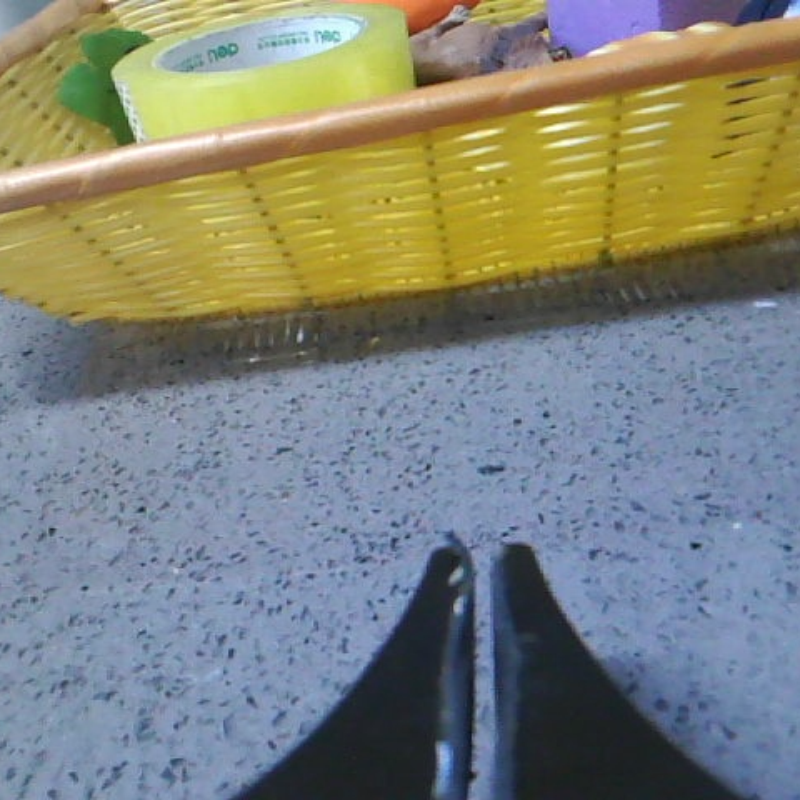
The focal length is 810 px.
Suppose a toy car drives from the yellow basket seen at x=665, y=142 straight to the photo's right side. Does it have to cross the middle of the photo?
no
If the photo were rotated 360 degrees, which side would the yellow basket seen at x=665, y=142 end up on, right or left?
right
